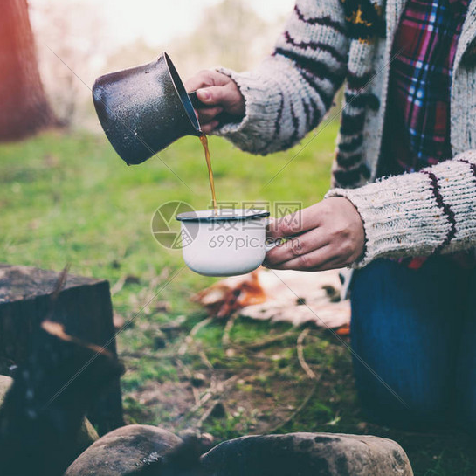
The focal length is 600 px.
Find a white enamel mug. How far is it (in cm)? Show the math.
Pixel: (224, 241)
Opposite edges: (182, 243), (272, 243)
Span in pixels = 272 - 182 = 90 px
Real span ≈ 9.1 cm
Distance = focal length · real span / span in pixels = 600 · 9.1 / 90 = 60.7 cm
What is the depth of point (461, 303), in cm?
81.9
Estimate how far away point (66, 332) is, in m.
0.76
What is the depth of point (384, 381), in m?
0.81
